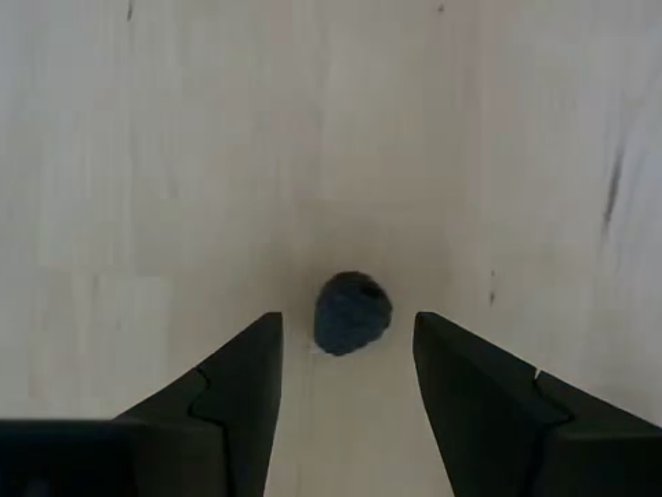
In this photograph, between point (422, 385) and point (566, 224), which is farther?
point (566, 224)

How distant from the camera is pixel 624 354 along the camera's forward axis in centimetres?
16.2

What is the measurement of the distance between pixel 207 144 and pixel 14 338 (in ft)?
0.305

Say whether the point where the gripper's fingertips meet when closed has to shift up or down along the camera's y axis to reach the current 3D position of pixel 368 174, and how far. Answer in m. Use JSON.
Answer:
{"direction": "up", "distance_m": 0.045}

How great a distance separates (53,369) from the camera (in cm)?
14.3

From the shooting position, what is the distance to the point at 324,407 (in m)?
0.153

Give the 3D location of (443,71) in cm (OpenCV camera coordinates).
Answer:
(3.7, -5.9, 15.3)

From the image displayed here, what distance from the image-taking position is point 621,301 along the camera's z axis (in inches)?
6.34

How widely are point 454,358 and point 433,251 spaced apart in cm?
7.6

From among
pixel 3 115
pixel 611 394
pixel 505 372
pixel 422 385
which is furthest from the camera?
pixel 611 394

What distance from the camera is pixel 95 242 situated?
14.4 cm

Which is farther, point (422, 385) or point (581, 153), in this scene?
point (581, 153)

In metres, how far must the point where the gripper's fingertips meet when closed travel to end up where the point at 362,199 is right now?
0.056

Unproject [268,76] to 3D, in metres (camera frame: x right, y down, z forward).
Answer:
(-0.021, -0.057, 0.148)

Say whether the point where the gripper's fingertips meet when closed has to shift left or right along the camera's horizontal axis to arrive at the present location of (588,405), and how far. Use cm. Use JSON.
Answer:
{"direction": "right", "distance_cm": 3.4}

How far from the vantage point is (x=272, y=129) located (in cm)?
14.8

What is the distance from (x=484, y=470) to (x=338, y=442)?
0.088 metres

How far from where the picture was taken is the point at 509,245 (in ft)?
0.515

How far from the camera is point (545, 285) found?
6.24 inches

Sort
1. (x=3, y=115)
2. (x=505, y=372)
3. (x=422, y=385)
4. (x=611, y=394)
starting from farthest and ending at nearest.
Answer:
(x=611, y=394) > (x=3, y=115) > (x=422, y=385) > (x=505, y=372)

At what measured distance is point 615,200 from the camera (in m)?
0.160

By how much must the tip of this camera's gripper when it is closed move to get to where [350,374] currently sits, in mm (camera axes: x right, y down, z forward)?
(5, 23, 43)

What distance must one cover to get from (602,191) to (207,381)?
14.9 centimetres

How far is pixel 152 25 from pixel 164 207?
60 millimetres

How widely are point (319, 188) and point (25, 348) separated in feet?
0.372

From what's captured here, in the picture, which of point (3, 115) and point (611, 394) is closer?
point (3, 115)

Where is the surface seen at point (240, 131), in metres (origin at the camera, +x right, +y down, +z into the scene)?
(-0.030, -0.039, 0.147)
